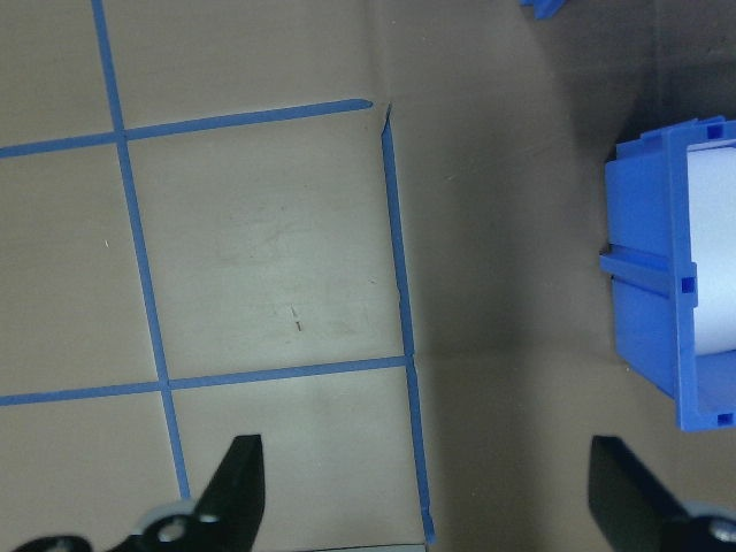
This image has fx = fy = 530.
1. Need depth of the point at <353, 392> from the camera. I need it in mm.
From the viewpoint of this photo, the point at <353, 392> is 508 millimeters away.
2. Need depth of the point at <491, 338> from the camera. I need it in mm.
The depth of the point at <491, 338> is 494 millimeters.
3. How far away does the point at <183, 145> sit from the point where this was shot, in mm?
The z-distance from the camera to the point at <183, 145> is 480 millimeters.
